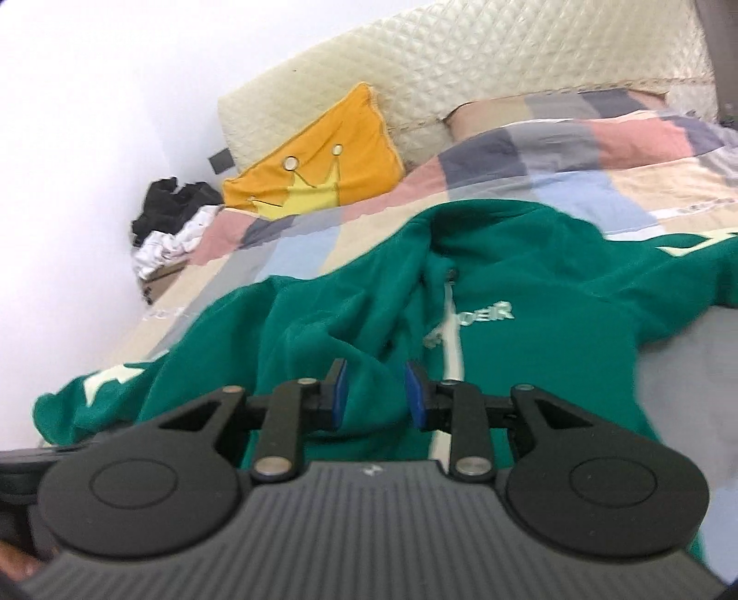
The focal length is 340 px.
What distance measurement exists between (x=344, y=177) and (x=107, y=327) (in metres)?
1.079

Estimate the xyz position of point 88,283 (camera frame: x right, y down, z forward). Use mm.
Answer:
(-1098, -13, 973)

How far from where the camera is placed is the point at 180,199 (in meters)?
1.319

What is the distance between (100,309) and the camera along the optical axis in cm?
101.4

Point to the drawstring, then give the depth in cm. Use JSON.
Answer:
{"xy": [455, 342], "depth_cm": 30.2}

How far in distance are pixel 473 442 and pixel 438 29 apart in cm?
109.4

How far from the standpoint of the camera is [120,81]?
3.419ft

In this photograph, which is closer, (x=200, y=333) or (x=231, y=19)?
(x=200, y=333)

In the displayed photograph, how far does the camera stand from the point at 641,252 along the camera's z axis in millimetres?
314

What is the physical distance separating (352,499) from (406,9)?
1182mm

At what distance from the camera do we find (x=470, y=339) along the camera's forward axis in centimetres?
29.4

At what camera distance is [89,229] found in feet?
3.225

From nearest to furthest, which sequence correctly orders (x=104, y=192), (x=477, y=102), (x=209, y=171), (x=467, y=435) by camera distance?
(x=467, y=435) < (x=477, y=102) < (x=104, y=192) < (x=209, y=171)

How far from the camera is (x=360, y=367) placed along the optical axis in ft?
0.826

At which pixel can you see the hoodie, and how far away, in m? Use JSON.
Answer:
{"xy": [531, 277], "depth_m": 0.311}

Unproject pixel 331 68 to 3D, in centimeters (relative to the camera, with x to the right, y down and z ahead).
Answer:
(-14.0, -69.9, 93.0)

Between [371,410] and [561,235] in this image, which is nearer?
[371,410]

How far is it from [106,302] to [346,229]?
3.486 feet

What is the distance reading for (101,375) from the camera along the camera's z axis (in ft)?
1.406
